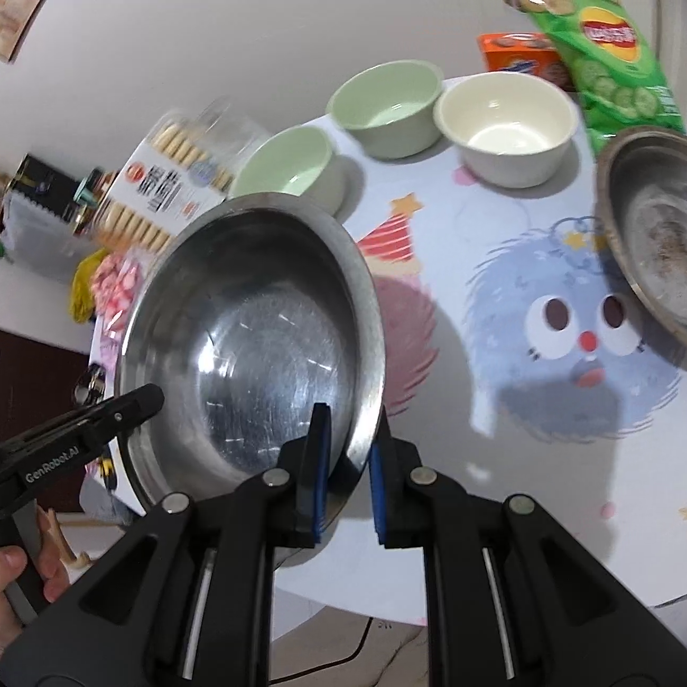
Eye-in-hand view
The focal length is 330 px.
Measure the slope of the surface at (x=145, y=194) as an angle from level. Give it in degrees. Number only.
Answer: 75
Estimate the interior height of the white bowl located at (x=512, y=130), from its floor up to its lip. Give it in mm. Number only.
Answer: 56
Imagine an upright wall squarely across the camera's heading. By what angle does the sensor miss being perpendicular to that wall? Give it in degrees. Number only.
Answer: 30
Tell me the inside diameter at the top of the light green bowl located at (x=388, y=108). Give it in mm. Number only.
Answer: 106
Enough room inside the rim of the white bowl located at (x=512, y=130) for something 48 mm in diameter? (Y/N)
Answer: Y
